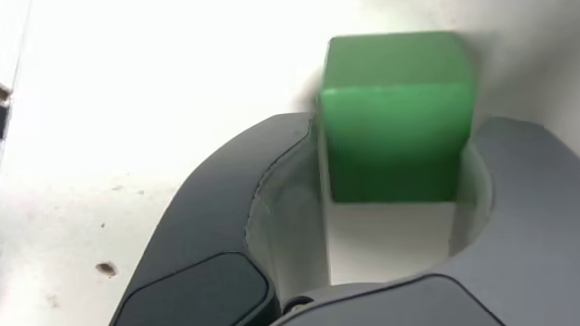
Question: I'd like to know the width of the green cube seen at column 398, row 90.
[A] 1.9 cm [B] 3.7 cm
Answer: B

